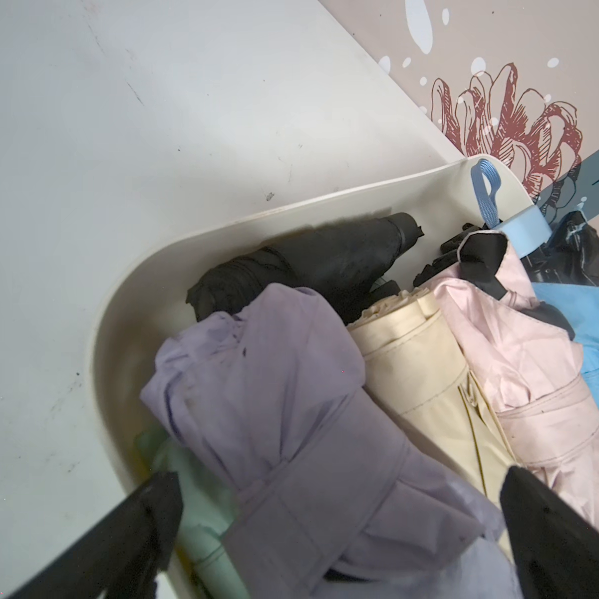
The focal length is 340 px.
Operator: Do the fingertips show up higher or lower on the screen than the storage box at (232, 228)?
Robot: lower
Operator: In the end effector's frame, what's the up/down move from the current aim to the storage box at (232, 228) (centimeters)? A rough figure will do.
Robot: up by 5 centimeters
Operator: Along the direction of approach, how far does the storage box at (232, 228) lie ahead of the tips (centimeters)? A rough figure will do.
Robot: 8 centimeters
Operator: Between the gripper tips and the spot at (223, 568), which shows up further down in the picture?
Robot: the spot at (223, 568)
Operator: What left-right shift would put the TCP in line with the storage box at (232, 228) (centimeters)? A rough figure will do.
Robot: left by 5 centimeters
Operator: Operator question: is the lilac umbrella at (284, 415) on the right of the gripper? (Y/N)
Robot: N
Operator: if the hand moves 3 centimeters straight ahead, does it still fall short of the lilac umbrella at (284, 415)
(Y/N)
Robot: N
